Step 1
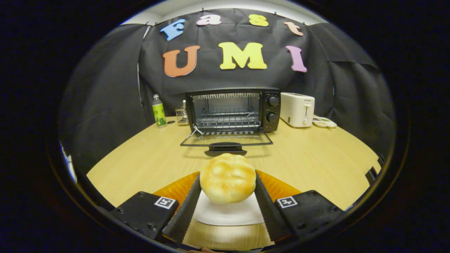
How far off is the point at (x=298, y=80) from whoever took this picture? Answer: approx. 27.7 in
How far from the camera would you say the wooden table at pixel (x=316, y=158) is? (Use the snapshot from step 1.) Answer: approx. 9.7 in
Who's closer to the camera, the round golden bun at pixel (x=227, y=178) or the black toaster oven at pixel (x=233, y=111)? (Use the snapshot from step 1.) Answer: the round golden bun
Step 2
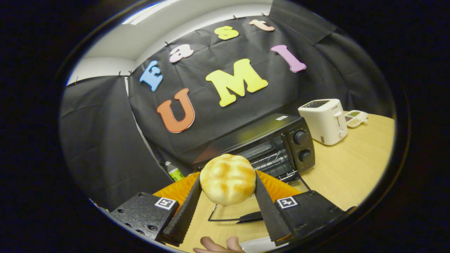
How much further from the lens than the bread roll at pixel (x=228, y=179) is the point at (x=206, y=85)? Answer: approx. 24.6 in
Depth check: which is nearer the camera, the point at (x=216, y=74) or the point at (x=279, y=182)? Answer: the point at (x=279, y=182)
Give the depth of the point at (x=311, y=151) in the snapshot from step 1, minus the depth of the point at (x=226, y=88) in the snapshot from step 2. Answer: -16.7 in
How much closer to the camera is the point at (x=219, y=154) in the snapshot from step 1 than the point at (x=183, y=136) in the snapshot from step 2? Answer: 17.7 in
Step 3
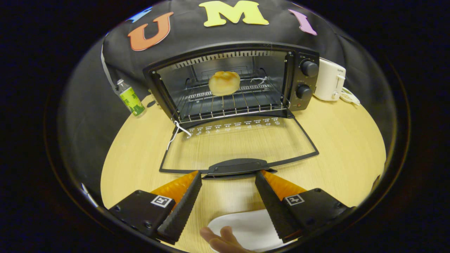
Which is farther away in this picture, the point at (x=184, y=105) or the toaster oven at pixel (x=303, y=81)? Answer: the point at (x=184, y=105)
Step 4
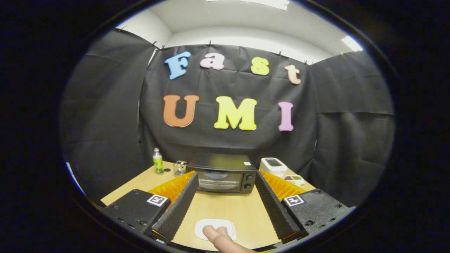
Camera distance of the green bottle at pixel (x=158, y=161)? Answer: approx. 22.8 in
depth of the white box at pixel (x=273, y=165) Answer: approx. 23.4 in
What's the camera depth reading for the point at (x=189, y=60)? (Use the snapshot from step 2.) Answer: approx. 28.7 in
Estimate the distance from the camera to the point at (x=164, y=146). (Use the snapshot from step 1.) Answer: approx. 14.3 in
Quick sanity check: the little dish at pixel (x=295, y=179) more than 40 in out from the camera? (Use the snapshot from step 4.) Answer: no
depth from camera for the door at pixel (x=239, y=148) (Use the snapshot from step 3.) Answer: approx. 8.3 in
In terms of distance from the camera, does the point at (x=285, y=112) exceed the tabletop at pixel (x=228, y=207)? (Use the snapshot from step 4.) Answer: yes
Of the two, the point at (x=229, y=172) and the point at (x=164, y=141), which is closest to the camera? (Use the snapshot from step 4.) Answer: the point at (x=229, y=172)
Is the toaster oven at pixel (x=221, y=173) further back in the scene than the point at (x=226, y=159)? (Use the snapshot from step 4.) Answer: no
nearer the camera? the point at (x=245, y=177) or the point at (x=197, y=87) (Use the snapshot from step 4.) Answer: the point at (x=245, y=177)
